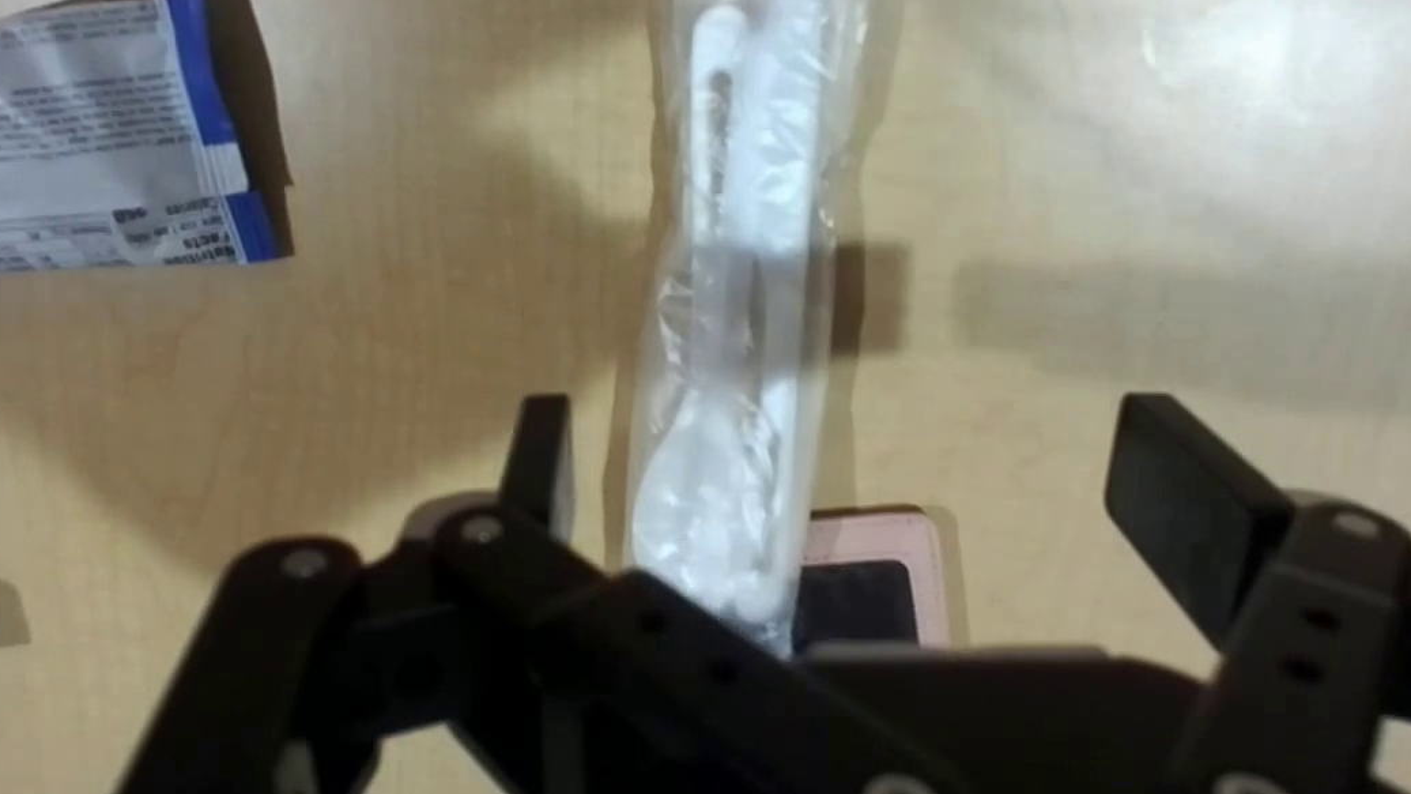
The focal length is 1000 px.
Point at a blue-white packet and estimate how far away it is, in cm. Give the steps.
Location: (22, 146)
Endpoints: (1, 21), (38, 269)
Span in the image = √((38 − 1)² + (269 − 21)²) = 251 px
Real span ≈ 6.2 cm
Depth = focal length × real span ÷ span in the image = 1000 × 6.2 ÷ 251 = 24.7 cm
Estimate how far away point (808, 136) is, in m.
0.227
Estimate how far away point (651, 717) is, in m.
0.083
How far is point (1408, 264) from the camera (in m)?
0.230
